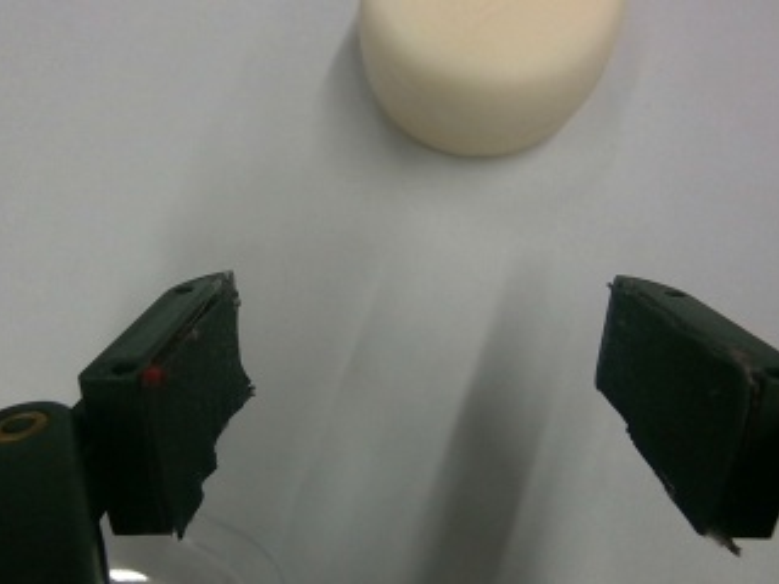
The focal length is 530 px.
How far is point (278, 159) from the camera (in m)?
0.159
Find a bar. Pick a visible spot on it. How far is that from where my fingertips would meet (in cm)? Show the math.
Where the fingertips would meet: pixel (417, 327), depth ≈ 11.4 cm
Bar: pixel (490, 64), depth ≈ 11.8 cm
Ahead = object depth − fingertip depth = 11.8 − 11.4 = 0.4 cm
Right of the fingertips ≈ 1.7 cm
Down from the fingertips ≈ -5.9 cm
Total distance = √(ahead² + right² + down²) = √(0.4² + 1.7² + (-5.9)²) = 6.2 cm
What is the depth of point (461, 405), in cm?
13.6
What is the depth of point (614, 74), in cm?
15.7
